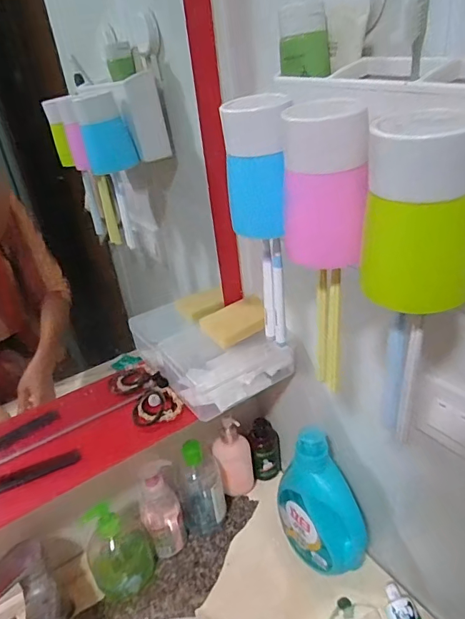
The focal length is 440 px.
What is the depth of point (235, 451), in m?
0.721
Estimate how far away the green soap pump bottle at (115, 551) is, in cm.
62.1
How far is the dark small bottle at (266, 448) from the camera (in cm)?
78.3
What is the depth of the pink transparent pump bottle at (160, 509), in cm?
66.6
